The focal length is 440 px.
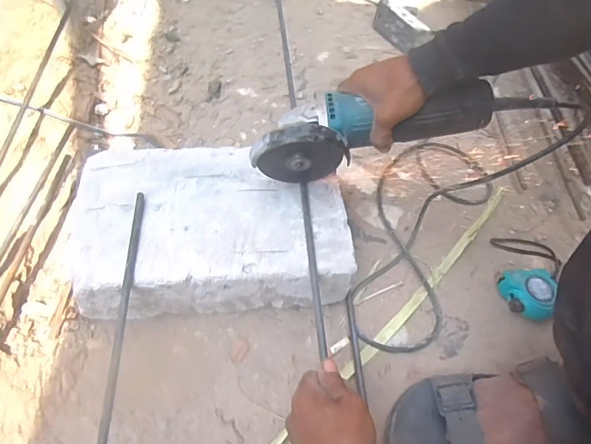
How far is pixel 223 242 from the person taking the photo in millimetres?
497

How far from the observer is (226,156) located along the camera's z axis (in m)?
0.57

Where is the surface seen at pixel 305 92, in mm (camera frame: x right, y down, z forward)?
(19, -245, 824)

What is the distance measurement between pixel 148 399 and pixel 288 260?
225 millimetres

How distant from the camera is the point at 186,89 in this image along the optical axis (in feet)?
2.67

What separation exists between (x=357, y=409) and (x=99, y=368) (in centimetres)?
31.5

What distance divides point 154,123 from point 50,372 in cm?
42.4

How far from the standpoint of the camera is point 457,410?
45.7cm

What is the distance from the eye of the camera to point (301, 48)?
90.1 centimetres

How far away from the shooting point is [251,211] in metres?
0.53

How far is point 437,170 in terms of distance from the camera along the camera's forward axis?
0.72m

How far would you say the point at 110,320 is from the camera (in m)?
0.54

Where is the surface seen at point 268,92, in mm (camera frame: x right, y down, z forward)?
(-52, -247, 828)

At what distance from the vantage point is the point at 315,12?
0.98 metres

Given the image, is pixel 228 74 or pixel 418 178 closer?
pixel 418 178

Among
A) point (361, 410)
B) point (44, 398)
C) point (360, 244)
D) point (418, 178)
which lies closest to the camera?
point (361, 410)

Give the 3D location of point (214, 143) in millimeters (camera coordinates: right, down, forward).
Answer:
(-136, -131, 731)

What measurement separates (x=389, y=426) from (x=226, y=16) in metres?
0.88

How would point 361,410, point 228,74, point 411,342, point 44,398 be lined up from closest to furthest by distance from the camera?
point 361,410
point 44,398
point 411,342
point 228,74

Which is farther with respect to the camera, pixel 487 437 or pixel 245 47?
pixel 245 47

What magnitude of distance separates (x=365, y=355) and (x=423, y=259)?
171 mm

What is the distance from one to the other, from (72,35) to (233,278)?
63.3 cm
